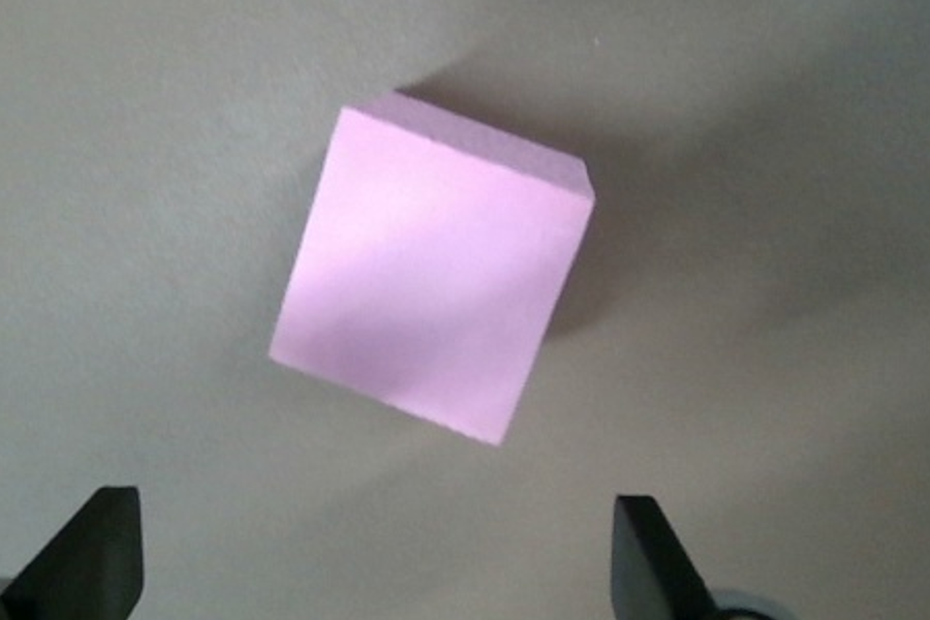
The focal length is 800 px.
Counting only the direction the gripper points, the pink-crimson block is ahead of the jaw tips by 2.0 cm.
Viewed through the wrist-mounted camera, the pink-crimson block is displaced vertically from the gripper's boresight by 6.3 cm up.
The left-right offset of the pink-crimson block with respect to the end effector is 1.5 cm to the right.
